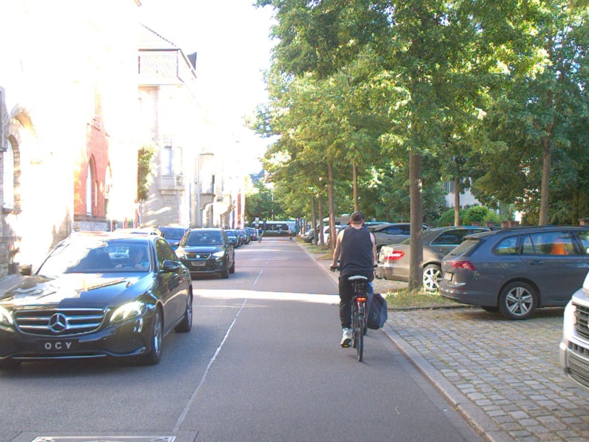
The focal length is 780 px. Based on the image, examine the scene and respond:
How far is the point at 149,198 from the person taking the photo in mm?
58928

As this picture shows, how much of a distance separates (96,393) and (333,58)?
34.4ft

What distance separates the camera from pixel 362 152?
25700mm

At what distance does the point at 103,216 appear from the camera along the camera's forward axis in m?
33.1

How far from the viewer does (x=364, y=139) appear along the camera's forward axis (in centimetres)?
2574

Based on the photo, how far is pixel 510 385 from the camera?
24.2ft

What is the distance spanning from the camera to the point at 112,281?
9062 millimetres

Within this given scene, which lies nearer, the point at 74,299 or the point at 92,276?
the point at 74,299

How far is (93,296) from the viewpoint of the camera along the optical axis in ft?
27.9

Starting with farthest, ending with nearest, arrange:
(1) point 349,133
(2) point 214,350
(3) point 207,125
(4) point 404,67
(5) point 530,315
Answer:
(3) point 207,125 > (1) point 349,133 > (4) point 404,67 > (5) point 530,315 > (2) point 214,350

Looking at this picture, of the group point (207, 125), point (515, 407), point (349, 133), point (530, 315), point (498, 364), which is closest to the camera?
point (515, 407)

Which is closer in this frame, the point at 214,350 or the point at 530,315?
the point at 214,350

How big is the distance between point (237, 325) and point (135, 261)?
230cm

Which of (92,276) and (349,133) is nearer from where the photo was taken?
(92,276)

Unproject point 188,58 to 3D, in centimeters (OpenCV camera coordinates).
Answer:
(-988, -1437, 7226)

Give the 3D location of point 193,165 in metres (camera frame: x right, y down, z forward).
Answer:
(-8.53, -4.47, 65.83)

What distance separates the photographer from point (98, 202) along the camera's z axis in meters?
32.3

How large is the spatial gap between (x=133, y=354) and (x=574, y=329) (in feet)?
15.9

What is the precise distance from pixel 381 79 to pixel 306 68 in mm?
3309

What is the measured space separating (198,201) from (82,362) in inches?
2356

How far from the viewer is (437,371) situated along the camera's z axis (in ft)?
27.7

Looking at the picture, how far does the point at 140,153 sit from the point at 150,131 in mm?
10870

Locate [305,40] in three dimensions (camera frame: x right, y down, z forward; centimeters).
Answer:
(21, -329, 1478)
